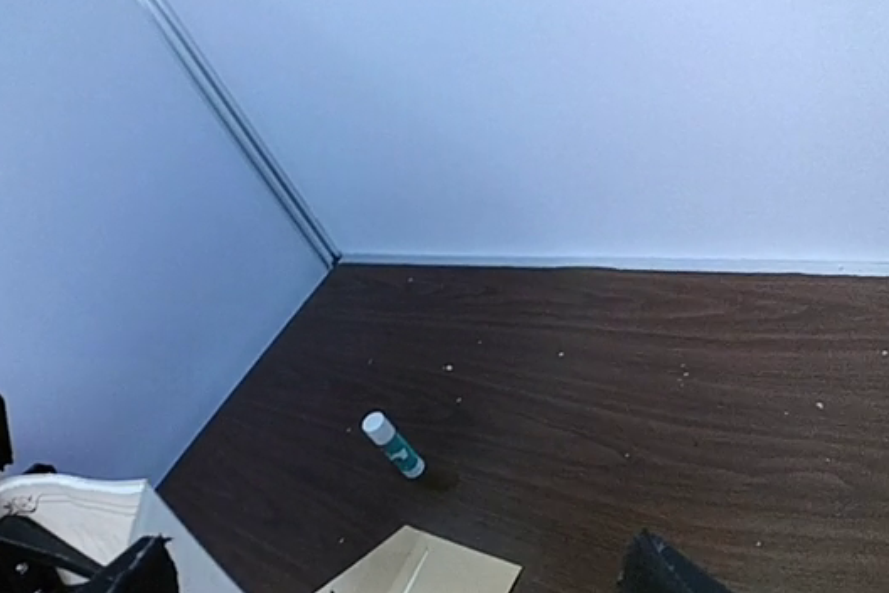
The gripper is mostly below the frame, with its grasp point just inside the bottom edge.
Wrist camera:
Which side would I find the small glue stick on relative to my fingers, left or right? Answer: left
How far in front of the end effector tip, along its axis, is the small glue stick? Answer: 14.2 in
